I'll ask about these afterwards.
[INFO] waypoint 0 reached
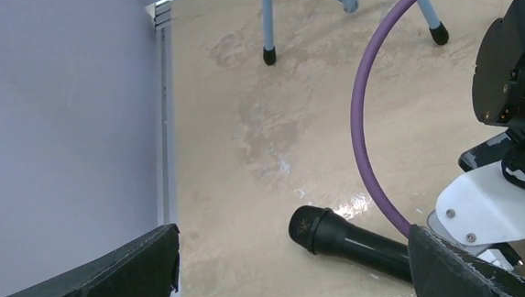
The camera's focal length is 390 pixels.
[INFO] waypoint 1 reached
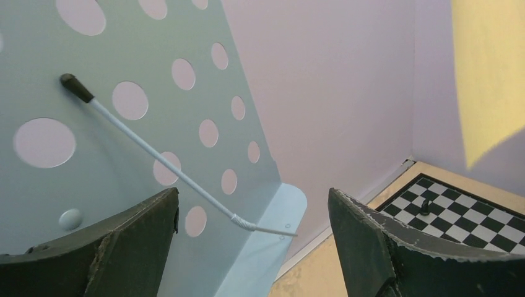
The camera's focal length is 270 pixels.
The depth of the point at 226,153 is 20.5 centimetres.
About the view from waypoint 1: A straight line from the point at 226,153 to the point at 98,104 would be 9.9 centimetres long.
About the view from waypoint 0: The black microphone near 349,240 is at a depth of 37.3 centimetres.
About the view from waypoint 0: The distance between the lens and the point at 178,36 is 73.0 centimetres.
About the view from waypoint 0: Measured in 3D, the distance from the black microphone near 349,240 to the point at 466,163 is 13.7 centimetres.
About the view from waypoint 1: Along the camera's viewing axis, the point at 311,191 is 67.1 centimetres out.
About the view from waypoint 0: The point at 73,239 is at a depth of 43.8 centimetres.
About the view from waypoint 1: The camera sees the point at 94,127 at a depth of 12.1 centimetres.
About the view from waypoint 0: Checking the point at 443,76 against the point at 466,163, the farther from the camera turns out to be the point at 443,76.
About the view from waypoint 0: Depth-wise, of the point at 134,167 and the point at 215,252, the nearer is the point at 215,252.
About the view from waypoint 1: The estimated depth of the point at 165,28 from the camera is 15.7 centimetres.
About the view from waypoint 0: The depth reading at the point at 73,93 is 52.9 centimetres.
